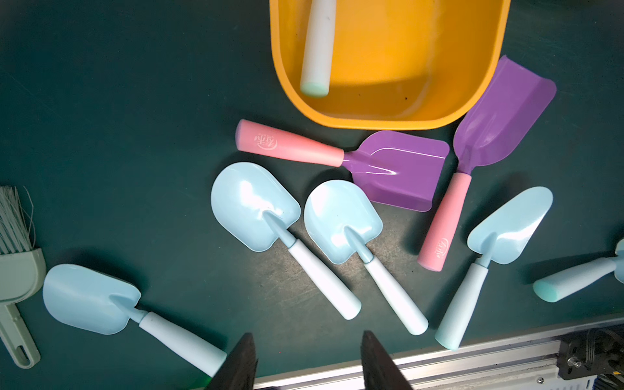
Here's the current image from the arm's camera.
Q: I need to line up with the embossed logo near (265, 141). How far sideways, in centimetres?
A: left 3.9 centimetres
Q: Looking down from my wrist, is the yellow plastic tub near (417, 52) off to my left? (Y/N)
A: N
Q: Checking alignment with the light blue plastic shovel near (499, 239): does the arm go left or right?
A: right
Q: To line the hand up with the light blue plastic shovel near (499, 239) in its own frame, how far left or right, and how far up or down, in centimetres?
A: right 23.0 centimetres and down 6.5 centimetres
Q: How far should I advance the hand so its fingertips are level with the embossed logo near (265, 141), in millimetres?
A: about 137 millimetres
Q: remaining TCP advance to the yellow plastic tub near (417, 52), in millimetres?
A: about 188 millimetres
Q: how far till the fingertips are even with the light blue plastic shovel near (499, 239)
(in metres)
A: about 0.154 metres
